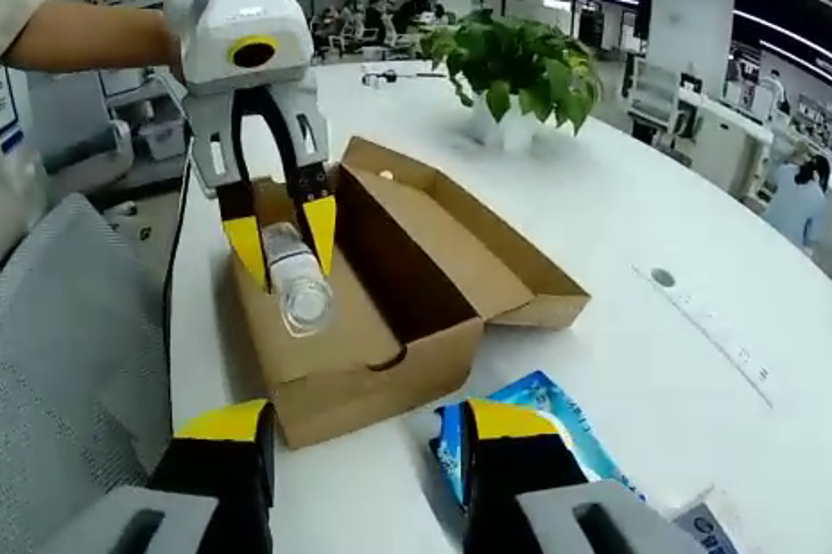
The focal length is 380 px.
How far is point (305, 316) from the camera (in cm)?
17.8
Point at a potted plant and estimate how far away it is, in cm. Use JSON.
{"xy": [529, 74], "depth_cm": 60.7}
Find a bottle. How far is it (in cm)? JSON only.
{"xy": [302, 289], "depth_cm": 17.7}
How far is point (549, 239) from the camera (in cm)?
48.2
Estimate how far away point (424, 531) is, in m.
0.201
